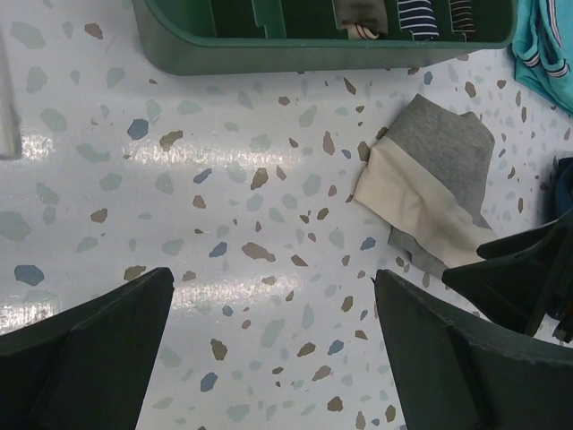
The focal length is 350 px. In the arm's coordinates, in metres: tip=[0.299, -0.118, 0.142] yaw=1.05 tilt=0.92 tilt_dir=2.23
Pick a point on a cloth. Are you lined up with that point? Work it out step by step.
Cloth: at (424, 175)
Going straight down, the gripper lands at: (201, 246)
Error right in the image: about 0.196 m
Error up in the image: about 0.062 m
Image right, in the arm's axes = (cos(yaw), sin(yaw)) = (cos(1.05), sin(1.05)) = (0.498, 0.867)
Image up, in the arm's axes = (-sin(yaw), cos(yaw)) = (-0.867, 0.498)
Move = error right * image right + error up * image up = 0.196 * (0.498, 0.867) + 0.062 * (-0.867, 0.498) = (0.044, 0.201) m
Goal = tip + move = (0.299, -0.118) + (0.044, 0.201) = (0.343, 0.083) m
Length of the move = sqrt(0.044^2 + 0.201^2) = 0.206 m
Lined up (within 0.02 m)? 0.206 >= 0.02, so no
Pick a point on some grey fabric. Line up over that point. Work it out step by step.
Grey fabric: at (351, 15)
Going straight down, the gripper lands at: (201, 246)
Error right in the image: about 0.087 m
Error up in the image: about 0.164 m
Image right, in the arm's axes = (cos(yaw), sin(yaw)) = (cos(1.05), sin(1.05)) = (0.498, 0.867)
Image up, in the arm's axes = (-sin(yaw), cos(yaw)) = (-0.867, 0.498)
Move = error right * image right + error up * image up = 0.087 * (0.498, 0.867) + 0.164 * (-0.867, 0.498) = (-0.099, 0.157) m
Goal = tip + move = (0.299, -0.118) + (-0.099, 0.157) = (0.200, 0.039) m
Length of the move = sqrt((-0.099)^2 + 0.157^2) = 0.186 m
Lined up before moving (within 0.02 m)? 0.186 >= 0.02, so no
